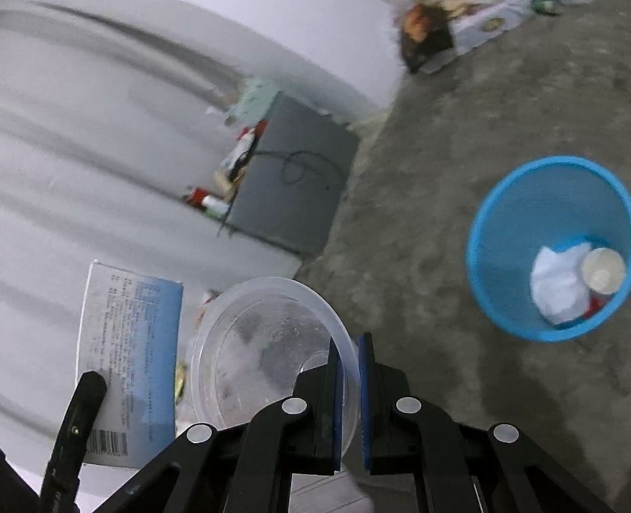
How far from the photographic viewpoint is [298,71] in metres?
1.093

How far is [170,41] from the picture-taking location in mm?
1058

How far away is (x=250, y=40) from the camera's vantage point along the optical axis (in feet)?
3.168

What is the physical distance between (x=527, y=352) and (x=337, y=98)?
45.74 inches

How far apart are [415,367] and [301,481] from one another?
52.7 cm

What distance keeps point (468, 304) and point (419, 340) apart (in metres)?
0.154

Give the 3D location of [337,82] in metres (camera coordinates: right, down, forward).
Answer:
(0.070, -0.691, 1.096)

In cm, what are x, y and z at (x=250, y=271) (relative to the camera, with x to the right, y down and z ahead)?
(-27.1, 6.0, 127.3)

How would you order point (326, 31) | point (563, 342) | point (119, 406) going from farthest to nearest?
point (326, 31) > point (563, 342) > point (119, 406)

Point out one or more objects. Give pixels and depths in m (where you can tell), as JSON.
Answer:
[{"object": "cup", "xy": [603, 271], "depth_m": 0.300}, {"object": "clear plastic container", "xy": [266, 342]}, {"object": "blue mesh bin", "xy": [497, 220]}]

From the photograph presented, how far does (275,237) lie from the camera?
1.157 m

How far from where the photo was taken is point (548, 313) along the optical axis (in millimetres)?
401

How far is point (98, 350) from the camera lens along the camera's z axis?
0.514 feet

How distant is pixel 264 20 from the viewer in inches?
36.09

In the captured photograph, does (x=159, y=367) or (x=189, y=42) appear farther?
(x=189, y=42)

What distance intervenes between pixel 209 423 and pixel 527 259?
53.1cm

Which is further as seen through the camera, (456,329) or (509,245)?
(456,329)

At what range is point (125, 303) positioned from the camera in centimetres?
17.9
